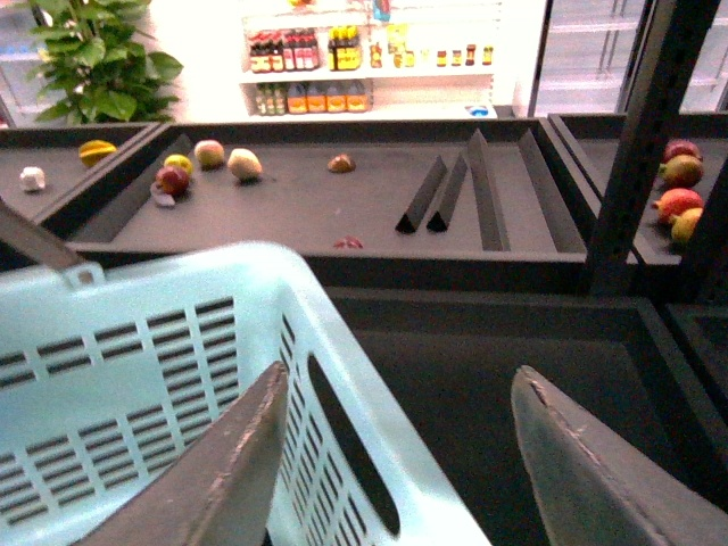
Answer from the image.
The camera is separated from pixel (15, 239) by 9 in.
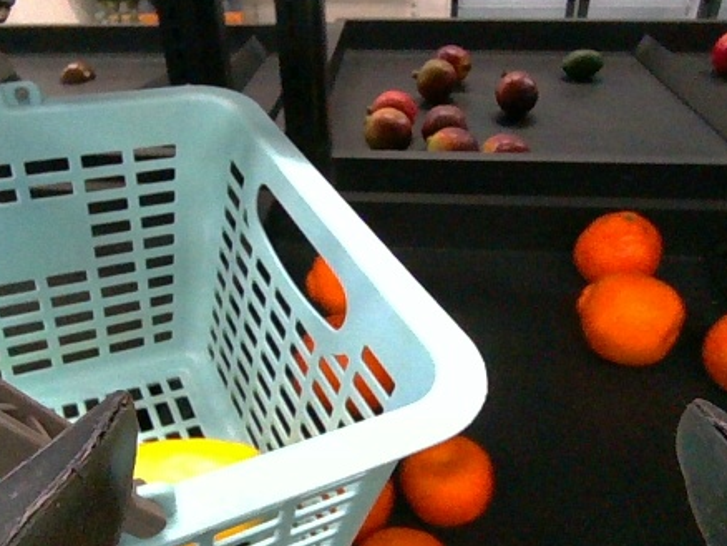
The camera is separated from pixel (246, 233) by 15 in.
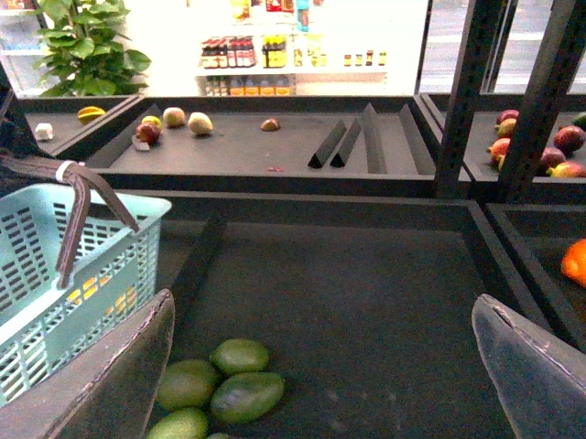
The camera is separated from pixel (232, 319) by 24 in.
